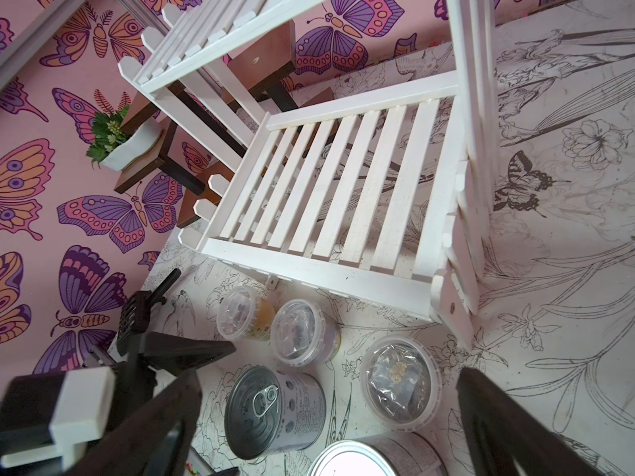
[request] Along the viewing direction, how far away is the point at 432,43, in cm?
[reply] 50.6cm
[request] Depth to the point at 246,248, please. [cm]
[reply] 29.2cm
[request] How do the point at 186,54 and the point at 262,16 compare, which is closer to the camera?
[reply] the point at 262,16
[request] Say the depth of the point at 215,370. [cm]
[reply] 44.0cm
